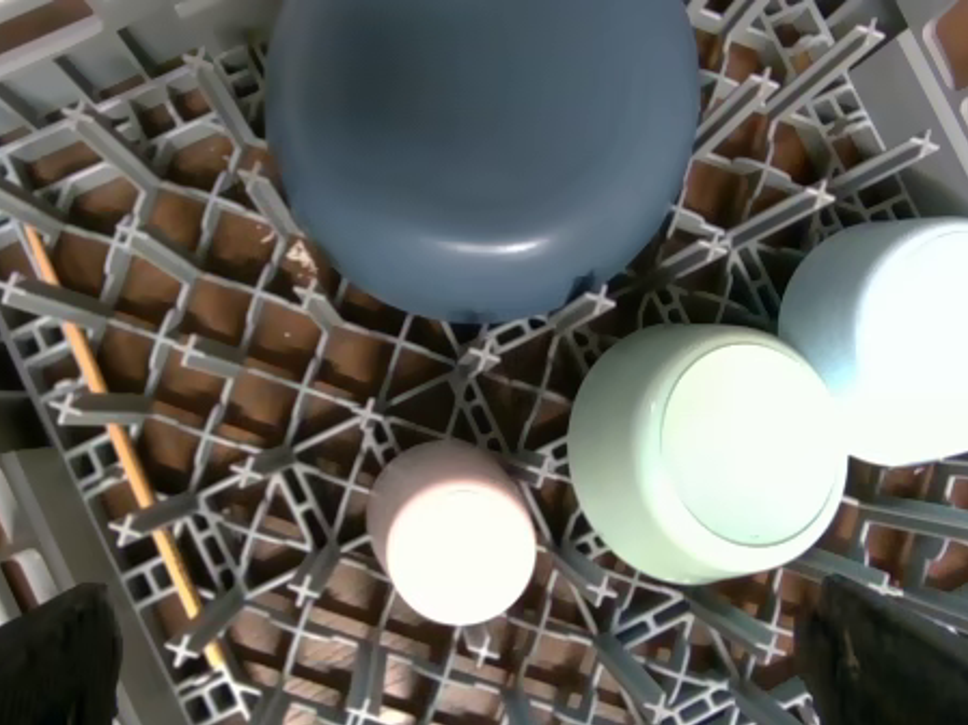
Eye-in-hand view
Input: How far into the scene is the light-blue bowl near column 932, row 335, counting from the camera? Answer in cm. Just the number.
Output: 29.3
Input: Looking at this frame, should the TCP go left to align with the light-blue bowl near column 932, row 335?
Output: no
